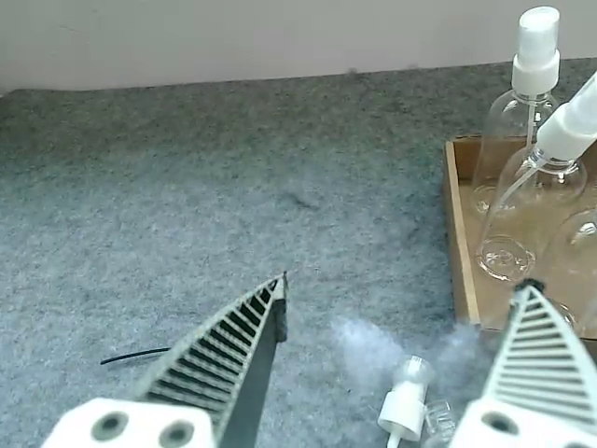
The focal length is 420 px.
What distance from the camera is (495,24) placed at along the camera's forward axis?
1.332 ft

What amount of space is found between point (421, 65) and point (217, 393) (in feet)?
1.43

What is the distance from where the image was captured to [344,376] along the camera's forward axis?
0.26 meters

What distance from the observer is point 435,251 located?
1.003 ft

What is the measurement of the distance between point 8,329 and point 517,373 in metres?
0.35

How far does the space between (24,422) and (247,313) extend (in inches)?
9.73

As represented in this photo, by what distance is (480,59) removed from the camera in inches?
17.09

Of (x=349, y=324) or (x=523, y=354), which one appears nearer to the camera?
(x=523, y=354)

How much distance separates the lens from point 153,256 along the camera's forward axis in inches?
13.45

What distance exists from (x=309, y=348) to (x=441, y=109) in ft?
0.86

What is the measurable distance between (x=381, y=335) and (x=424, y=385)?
4.3 cm

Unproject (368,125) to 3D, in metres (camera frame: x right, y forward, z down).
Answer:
(0.068, 0.403, -0.093)

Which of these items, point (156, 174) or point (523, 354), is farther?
point (156, 174)

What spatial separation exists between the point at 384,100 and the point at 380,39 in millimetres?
65

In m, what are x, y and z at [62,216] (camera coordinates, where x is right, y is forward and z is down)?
(-0.214, 0.385, -0.007)

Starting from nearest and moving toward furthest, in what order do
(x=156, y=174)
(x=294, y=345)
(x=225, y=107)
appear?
(x=294, y=345) < (x=156, y=174) < (x=225, y=107)

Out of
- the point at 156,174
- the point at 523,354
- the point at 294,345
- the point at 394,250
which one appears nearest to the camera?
the point at 523,354

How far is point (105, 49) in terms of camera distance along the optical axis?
47.4 centimetres

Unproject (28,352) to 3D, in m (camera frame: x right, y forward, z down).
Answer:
(-0.193, 0.302, 0.092)

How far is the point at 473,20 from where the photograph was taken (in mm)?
406

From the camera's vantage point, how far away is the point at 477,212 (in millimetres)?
320

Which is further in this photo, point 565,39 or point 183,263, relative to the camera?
point 565,39

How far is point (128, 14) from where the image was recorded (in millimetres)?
440
